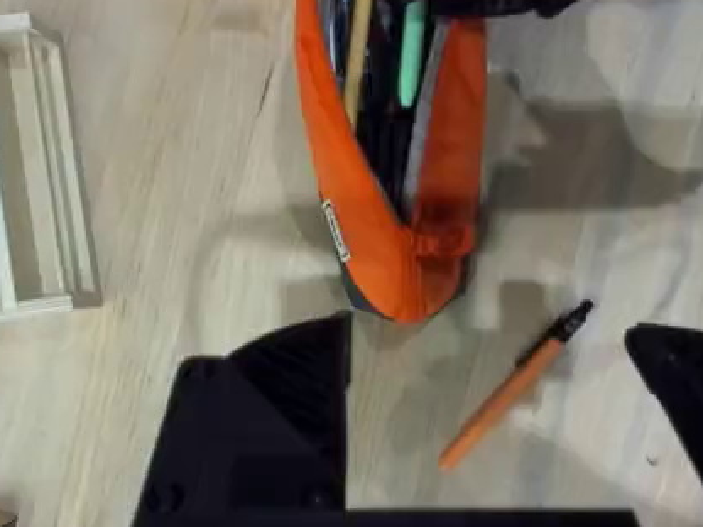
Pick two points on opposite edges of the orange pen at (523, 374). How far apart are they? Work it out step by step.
True size ≈ 14.8 cm
Edge pixels: (441, 468), (589, 301)
Size in pixels = √((589 - 441)² + (468 - 301)²) = 223 px
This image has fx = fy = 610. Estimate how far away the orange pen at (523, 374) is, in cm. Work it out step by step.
Depth = focal length · true size / size in pixels = 610 · 14.8 / 223 = 40.5 cm
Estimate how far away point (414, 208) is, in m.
0.324
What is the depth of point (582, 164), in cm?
40.8
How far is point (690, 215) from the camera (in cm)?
40.7
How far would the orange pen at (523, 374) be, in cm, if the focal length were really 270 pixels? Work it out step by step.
Depth = focal length · true size / size in pixels = 270 · 14.8 / 223 = 17.9 cm
